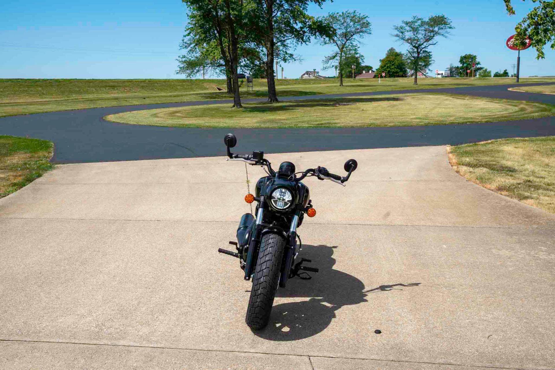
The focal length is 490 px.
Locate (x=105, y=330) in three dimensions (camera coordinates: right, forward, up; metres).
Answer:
(-1.40, 3.95, -1.19)

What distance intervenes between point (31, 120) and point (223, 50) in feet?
49.6

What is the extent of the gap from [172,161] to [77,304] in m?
7.40

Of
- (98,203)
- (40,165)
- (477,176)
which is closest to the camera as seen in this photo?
(98,203)

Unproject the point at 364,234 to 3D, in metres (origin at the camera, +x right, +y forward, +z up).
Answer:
(1.14, 6.37, -0.65)

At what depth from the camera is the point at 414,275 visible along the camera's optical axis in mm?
5027

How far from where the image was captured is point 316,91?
5250 cm

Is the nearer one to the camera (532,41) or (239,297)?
(239,297)

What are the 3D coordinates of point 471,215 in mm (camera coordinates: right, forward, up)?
(2849, 7133, -441)

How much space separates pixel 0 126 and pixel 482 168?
21.6 meters

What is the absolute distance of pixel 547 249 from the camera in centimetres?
571

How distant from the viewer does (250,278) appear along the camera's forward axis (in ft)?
13.6

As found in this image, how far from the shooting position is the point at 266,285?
3729 millimetres

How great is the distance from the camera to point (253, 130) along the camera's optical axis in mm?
18562

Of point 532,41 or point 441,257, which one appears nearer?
point 441,257

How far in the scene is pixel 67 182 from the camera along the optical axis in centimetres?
966

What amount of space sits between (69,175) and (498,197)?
8374mm

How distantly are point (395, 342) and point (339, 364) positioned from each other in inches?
21.6

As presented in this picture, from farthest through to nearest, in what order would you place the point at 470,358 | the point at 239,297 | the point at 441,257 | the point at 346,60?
the point at 346,60 > the point at 441,257 > the point at 239,297 > the point at 470,358

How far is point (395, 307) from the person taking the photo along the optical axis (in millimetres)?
4332

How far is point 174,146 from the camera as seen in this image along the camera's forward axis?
14281mm

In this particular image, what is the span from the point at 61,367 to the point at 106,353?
31 cm

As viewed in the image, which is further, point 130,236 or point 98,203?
point 98,203
